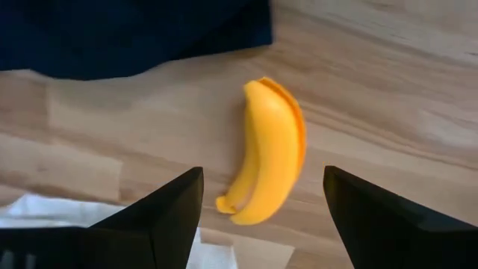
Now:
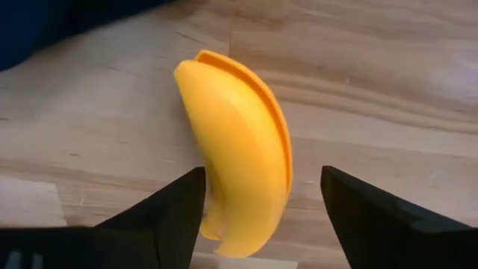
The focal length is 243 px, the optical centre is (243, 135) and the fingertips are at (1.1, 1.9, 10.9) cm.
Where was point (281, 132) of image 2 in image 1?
[301, 140]
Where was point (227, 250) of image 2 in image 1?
[242, 217]
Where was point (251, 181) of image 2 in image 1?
[276, 169]
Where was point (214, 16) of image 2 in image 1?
[267, 60]
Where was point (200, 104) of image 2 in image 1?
[261, 111]
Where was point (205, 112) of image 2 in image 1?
[263, 117]
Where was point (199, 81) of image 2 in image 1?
[262, 95]
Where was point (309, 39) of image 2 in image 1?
[326, 82]
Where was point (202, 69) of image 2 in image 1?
[264, 87]
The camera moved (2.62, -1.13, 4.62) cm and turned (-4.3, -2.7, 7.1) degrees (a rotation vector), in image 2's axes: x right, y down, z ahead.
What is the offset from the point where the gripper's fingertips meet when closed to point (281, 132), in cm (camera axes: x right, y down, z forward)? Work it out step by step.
Match in image 1: (301, 140)
Lens distortion: small
Corrected for the turn = (301, 140) rotated by (4.3, 2.7, -7.1) degrees = (312, 114)
Shift in x = 312 − 281 = 31 px
Pixels from centre = 312 − 243 = 69 px
Depth = (focal length × move right − pixels from centre × move ahead) ÷ shift = (243 × 2.62 − 69 × 4.62) ÷ 31 = (636.66 − 318.78) ÷ 31 = 317.88 ÷ 31 = 10.3 cm
Right of the camera = (x − centre x) × depth ÷ focal length = (281 − 243) × 10.3 ÷ 243 = 1.6 cm
Down from the camera = (y − centre y) × depth ÷ focal length = (132 − 135) × 10.3 ÷ 243 = -0.1 cm
Offset = (right, down, depth) − fingertips = (1.6, -0.1, 10.3) − (1.1, 1.9, 10.9) = (0.5, -2.0, -0.6) cm
Is that point where the fingertips would close? no
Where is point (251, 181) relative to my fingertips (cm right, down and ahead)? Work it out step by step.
Match in image 1: (276, 169)
Lens distortion: small
Corrected for the turn = (276, 169) rotated by (4.3, 2.7, -7.1) degrees = (290, 146)
Shift in x = 290 − 251 = 39 px
Pixels from centre = 290 − 243 = 47 px
Depth = (focal length × move right − pixels from centre × move ahead) ÷ shift = (243 × 2.62 − 47 × 4.62) ÷ 39 = (636.66 − 217.14) ÷ 39 = 419.52 ÷ 39 = 10.8 cm
Right of the camera = (x − centre x) × depth ÷ focal length = (251 − 243) × 10.8 ÷ 243 = 0.4 cm
Down from the camera = (y − centre y) × depth ÷ focal length = (181 − 135) × 10.8 ÷ 243 = 2.0 cm
Offset = (right, down, depth) − fingertips = (0.4, 2.0, 10.8) − (1.1, 1.9, 10.9) = (-0.7, 0.1, -0.1) cm
Is that point where the fingertips would close? yes
